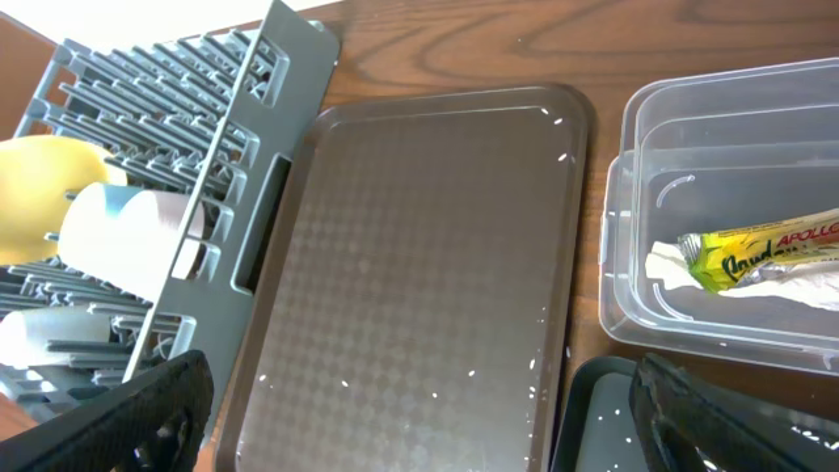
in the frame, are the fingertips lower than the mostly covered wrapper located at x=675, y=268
Yes.
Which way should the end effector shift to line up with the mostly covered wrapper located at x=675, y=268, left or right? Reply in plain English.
To line up with the mostly covered wrapper located at x=675, y=268, the gripper must shift right.
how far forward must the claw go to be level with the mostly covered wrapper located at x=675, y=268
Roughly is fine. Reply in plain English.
The mostly covered wrapper located at x=675, y=268 lies ahead of the gripper tips, along the gripper axis, by 160 millimetres.
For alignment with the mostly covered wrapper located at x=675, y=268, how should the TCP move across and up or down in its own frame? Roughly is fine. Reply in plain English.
In the end effector's frame, pointing the fingers straight at the mostly covered wrapper located at x=675, y=268 calls for a shift of 161 millimetres to the right and 57 millimetres down.
